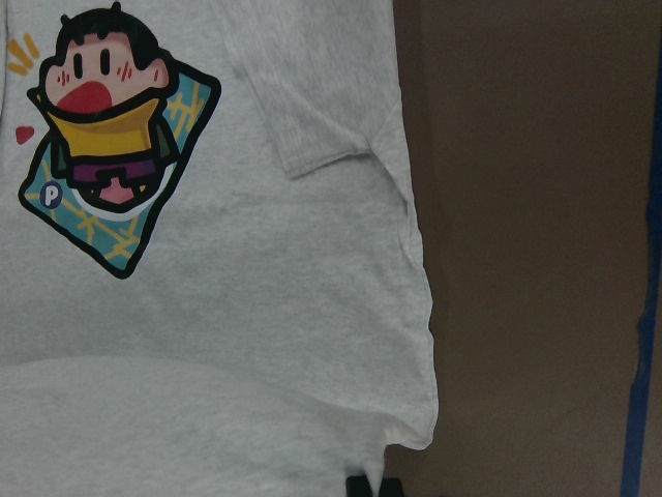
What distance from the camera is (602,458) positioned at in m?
0.309

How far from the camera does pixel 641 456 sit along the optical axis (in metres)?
0.302

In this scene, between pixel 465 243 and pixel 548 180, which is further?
pixel 465 243

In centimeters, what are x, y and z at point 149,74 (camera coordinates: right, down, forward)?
(-14.0, -13.2, 36.6)

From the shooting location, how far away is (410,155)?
319 millimetres

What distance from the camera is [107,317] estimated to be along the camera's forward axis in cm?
41.2

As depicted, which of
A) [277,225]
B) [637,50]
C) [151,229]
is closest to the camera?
[637,50]

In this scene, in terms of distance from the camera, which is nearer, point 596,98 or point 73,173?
point 596,98

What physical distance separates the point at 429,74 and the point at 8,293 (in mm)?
418

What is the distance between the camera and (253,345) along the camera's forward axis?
1.218ft

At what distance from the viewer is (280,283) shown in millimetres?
356

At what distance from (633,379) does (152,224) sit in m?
0.357

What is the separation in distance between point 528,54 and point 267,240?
0.688 ft

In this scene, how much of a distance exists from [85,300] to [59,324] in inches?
1.62

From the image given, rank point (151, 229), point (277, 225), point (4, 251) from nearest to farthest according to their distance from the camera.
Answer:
point (277, 225) → point (151, 229) → point (4, 251)

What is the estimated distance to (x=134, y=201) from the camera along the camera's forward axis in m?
0.386

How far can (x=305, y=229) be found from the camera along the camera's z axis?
1.121ft

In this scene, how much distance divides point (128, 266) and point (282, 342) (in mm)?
147

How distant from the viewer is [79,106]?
39.1 centimetres

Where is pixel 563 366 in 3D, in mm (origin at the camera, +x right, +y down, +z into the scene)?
(149, 77, 309)

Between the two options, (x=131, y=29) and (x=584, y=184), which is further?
(x=131, y=29)

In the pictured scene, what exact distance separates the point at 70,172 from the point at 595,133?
396mm

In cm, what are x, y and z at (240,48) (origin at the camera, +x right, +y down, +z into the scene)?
(-6.5, -14.0, 33.7)
